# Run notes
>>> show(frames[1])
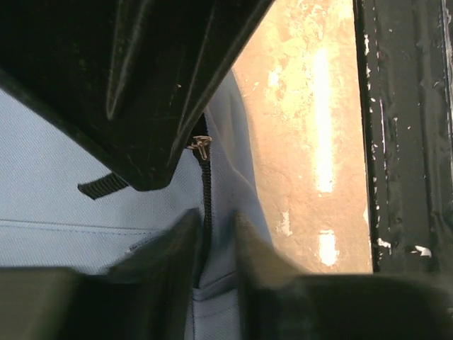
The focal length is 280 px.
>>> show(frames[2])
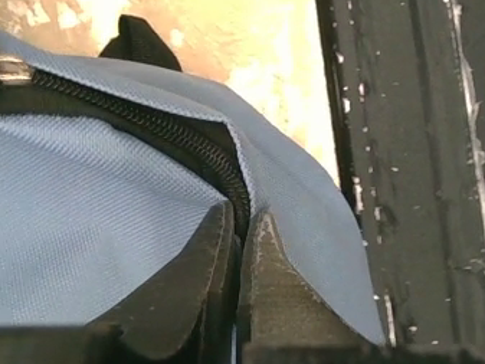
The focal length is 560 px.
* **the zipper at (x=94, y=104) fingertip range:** 54 millimetres
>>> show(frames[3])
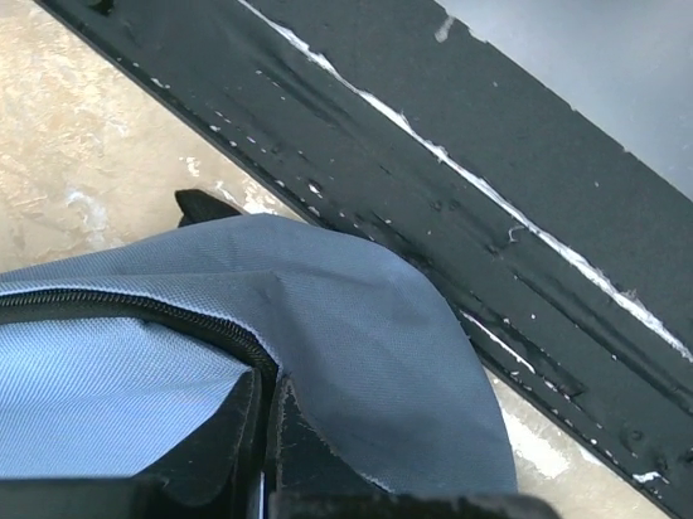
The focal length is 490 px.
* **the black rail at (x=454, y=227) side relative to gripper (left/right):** Right
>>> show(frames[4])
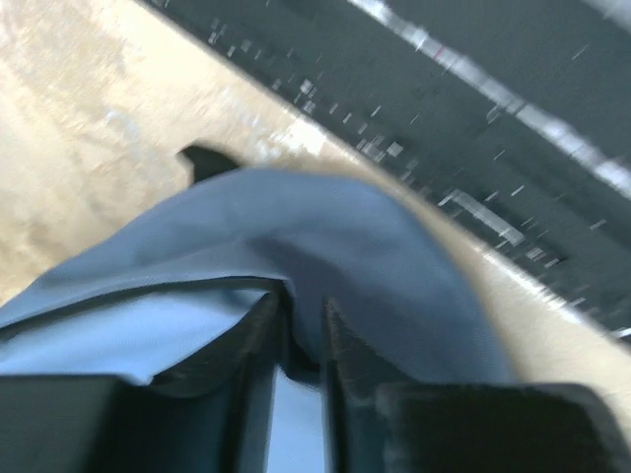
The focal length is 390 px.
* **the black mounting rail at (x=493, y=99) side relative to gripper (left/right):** Right
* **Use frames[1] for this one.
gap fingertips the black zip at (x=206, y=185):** 18 millimetres
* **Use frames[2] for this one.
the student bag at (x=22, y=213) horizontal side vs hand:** Left
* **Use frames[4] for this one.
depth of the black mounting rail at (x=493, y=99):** 185 millimetres
